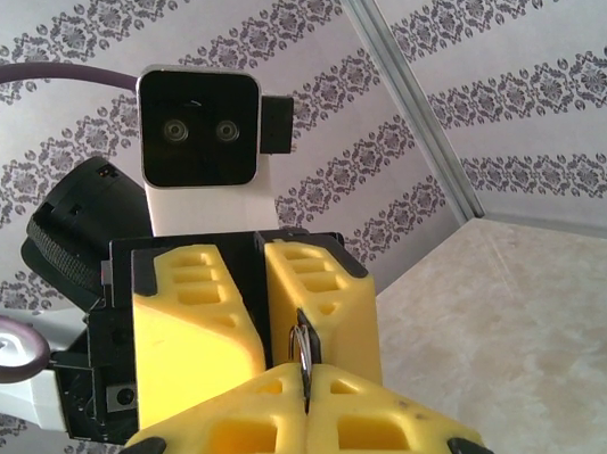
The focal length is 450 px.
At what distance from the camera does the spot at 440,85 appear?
That's 74.5 centimeters.
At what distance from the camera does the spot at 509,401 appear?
That's 46.0 centimeters.
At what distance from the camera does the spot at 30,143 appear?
That's 64.8 centimeters.
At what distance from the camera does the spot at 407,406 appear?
That's 7.3 centimeters.
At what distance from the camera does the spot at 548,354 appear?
That's 48.1 centimeters.
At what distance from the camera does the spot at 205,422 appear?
That's 6.9 centimeters.
